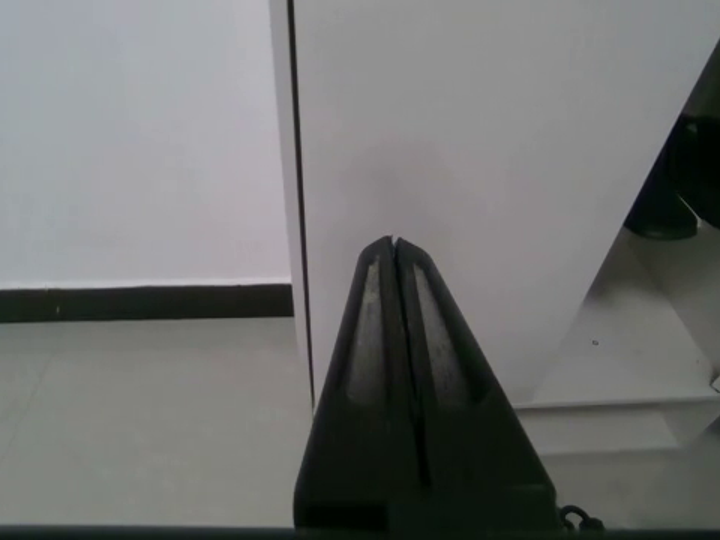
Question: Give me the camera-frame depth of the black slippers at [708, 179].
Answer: 51.0 cm

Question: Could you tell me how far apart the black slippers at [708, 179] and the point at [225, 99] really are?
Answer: 53.4 cm

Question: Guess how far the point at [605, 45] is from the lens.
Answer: 28.4 cm

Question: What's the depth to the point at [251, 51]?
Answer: 54.7 cm

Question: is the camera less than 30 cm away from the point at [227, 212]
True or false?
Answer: False

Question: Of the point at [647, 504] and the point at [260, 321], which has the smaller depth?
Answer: The point at [647, 504]

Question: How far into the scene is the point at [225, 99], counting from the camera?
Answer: 58.1 cm

